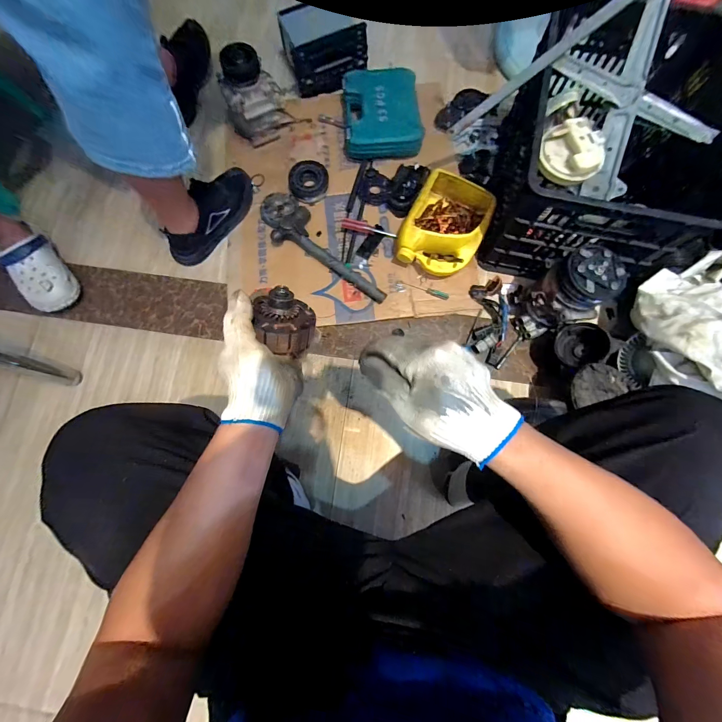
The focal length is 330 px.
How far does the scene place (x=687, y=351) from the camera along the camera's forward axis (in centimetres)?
59.8

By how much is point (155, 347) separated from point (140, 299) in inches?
5.62

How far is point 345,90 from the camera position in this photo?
0.878 metres

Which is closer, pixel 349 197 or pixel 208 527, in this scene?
pixel 208 527

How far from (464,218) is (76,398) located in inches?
40.81

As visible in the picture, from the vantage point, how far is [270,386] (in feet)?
1.057

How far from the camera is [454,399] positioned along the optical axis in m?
0.257

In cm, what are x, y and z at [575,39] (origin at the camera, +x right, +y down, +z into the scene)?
(38.8, -58.2, 59.4)

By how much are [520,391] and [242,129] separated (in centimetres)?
100.3

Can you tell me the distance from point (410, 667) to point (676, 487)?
1.020 ft

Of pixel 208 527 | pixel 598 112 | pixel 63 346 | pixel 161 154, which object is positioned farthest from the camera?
pixel 63 346

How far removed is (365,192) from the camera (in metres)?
0.885

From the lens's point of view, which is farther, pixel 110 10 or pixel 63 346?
pixel 63 346

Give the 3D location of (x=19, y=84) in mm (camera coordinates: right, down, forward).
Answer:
(-1067, -865, 1026)

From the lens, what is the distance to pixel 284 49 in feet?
3.196

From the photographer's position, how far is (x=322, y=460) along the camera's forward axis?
29.58 inches

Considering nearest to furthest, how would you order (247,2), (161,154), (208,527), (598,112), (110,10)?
(208,527) < (110,10) < (161,154) < (598,112) < (247,2)

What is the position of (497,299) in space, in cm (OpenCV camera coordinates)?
(34.3, -15.5, 82.5)

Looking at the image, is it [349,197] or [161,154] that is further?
[349,197]

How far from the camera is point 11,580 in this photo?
0.693 m

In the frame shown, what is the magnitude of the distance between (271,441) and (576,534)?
0.278 meters

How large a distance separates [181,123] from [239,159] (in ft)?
1.374

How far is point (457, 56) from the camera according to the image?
1.015m
